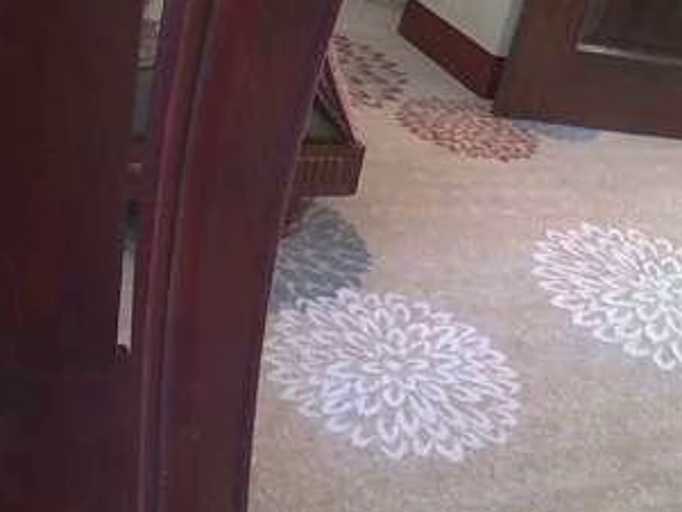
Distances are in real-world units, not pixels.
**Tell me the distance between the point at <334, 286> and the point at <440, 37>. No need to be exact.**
Approximately 114 cm

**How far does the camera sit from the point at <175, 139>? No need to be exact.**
Approximately 41 cm

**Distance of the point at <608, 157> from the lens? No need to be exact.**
Approximately 188 cm

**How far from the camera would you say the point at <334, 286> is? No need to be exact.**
Approximately 124 cm

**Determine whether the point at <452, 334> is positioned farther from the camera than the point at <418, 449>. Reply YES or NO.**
YES

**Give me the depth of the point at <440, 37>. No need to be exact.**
Approximately 220 cm

